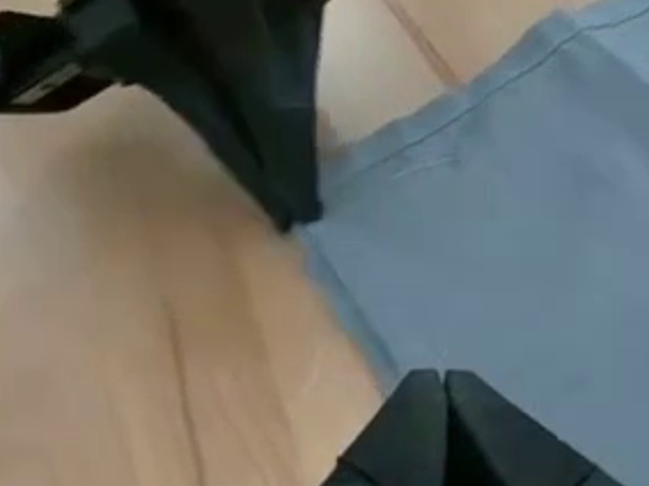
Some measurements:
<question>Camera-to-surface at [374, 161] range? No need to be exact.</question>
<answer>About 0.24m.</answer>
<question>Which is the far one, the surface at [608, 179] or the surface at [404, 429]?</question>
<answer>The surface at [608, 179].</answer>
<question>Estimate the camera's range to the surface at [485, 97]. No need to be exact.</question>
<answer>About 0.25m.</answer>
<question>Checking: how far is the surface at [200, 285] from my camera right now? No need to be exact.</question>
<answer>About 0.23m.</answer>
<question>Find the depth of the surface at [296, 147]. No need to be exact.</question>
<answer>About 0.24m.</answer>
